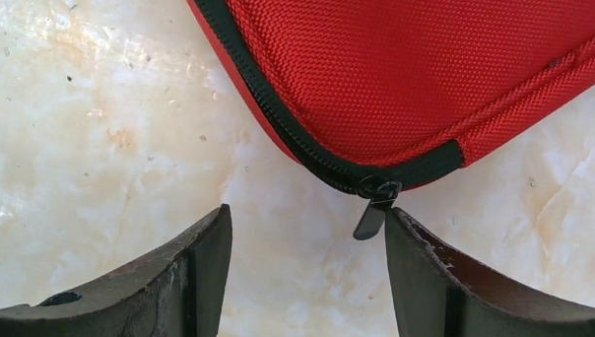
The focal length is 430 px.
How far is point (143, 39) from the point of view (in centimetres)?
20.7

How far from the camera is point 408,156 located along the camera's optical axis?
0.142m

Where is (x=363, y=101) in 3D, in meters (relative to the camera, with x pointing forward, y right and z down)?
(0.131, 0.020, -0.021)

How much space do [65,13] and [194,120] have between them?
0.247ft

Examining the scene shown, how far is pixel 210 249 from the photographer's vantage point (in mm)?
119

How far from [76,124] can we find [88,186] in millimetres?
30

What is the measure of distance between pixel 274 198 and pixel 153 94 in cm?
8.0

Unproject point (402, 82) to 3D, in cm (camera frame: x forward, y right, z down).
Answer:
(13.4, 3.4, -2.8)

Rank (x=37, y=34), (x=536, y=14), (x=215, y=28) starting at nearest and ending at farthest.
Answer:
(x=215, y=28)
(x=536, y=14)
(x=37, y=34)

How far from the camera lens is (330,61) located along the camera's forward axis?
0.127 metres

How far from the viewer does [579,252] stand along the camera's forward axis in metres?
0.263

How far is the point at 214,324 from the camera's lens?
0.407 ft

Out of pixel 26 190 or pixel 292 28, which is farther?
pixel 26 190

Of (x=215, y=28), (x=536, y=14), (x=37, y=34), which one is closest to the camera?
(x=215, y=28)

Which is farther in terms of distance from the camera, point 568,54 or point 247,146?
point 247,146

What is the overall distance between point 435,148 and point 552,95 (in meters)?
0.050

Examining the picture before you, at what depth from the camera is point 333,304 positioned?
239 mm

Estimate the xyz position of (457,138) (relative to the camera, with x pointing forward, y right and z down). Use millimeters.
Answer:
(145, 56, -10)

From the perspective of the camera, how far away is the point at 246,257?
0.227 m

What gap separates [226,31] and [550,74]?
115 mm

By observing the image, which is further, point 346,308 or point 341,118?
point 346,308

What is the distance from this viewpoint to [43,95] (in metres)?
0.203

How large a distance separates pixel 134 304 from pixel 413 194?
190mm
